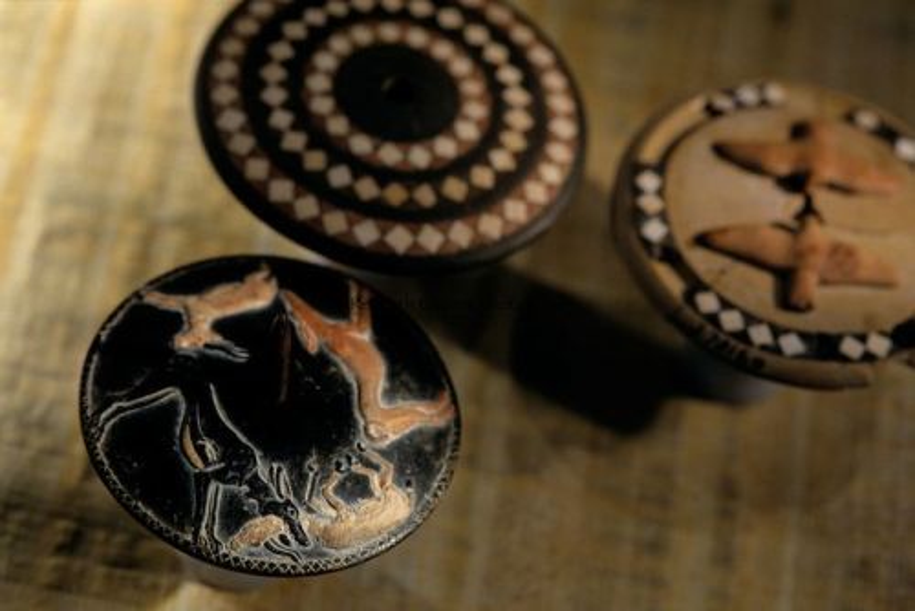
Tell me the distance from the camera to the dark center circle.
The camera is 0.484 m from the dark center circle.
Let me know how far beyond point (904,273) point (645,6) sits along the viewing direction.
By about 0.115 m.
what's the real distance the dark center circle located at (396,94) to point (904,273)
0.130 m or so.
